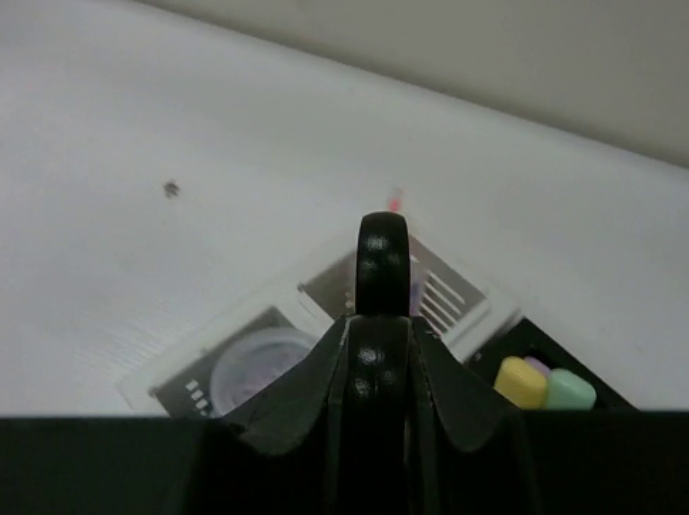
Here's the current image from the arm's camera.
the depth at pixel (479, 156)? 56.8 centimetres
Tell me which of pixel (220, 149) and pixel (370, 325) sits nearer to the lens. Pixel (370, 325)
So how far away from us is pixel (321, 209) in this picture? 52.3 centimetres
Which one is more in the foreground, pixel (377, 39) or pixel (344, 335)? Pixel (344, 335)
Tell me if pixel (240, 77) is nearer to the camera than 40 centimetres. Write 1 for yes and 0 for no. 0
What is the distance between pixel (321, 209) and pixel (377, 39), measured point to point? 23.7 centimetres
